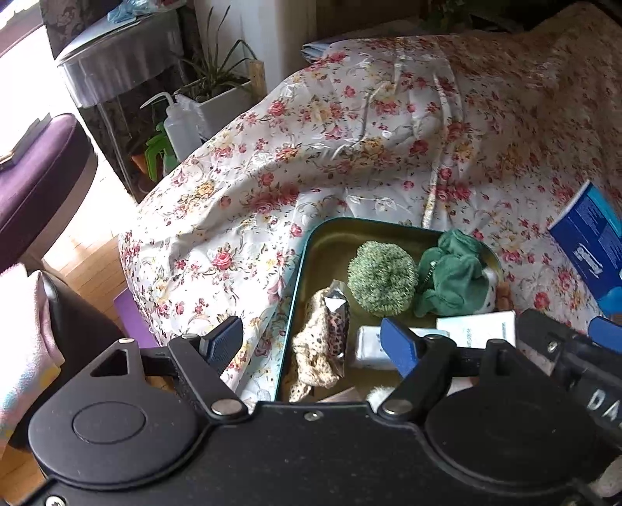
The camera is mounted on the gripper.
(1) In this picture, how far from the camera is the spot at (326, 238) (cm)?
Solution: Maybe 29.1 centimetres.
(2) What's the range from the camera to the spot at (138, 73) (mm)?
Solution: 443 millimetres or so.
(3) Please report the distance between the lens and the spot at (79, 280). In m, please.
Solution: I'd estimate 0.689 metres.
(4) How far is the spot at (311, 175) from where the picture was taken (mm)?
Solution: About 317 millimetres.
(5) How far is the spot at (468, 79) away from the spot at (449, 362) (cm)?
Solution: My estimate is 38.9 centimetres.
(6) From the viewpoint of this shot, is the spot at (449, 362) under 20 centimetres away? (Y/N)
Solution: Y
